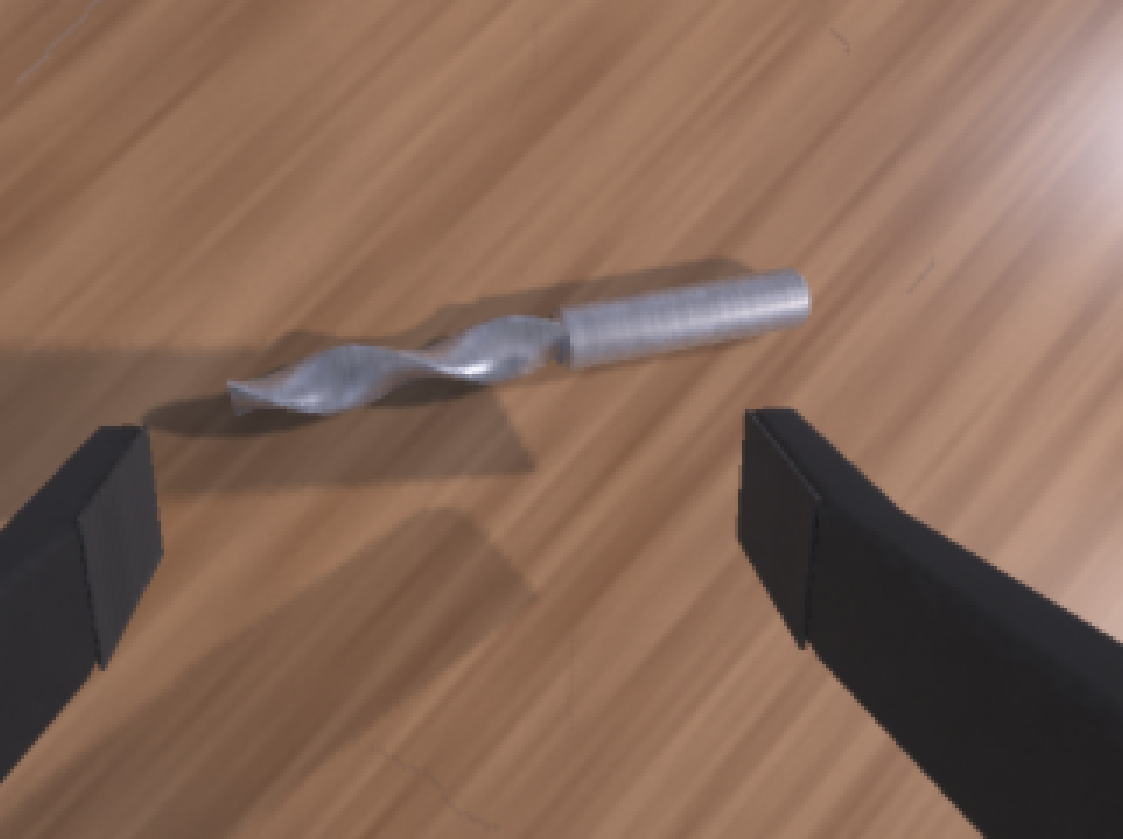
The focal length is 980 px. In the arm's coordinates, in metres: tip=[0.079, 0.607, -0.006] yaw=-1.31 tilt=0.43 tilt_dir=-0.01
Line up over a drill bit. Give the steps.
Drill bit: at (540, 344)
Spot straight below the gripper: (432, 476)
Gap right in the image ≈ 0.017 m
Gap up in the image ≈ 0.020 m
Image right, in the arm's axes = (cos(yaw), sin(yaw)) = (cos(-1.31), sin(-1.31)) = (0.258, -0.966)
Image up, in the arm's axes = (-sin(yaw), cos(yaw)) = (0.966, 0.258)
Move = gap right × image right + gap up × image up = 0.017 × (0.258, -0.966) + 0.020 × (0.966, 0.258) = (0.024, -0.011) m
New position = tip + move = (0.079, 0.607) + (0.024, -0.011) = (0.103, 0.596) m
Length of the move = √(0.024² + (-0.011)²) = 0.026 m
Lined up before moving (within 0.02 m)? 0.026 ≥ 0.02, so no
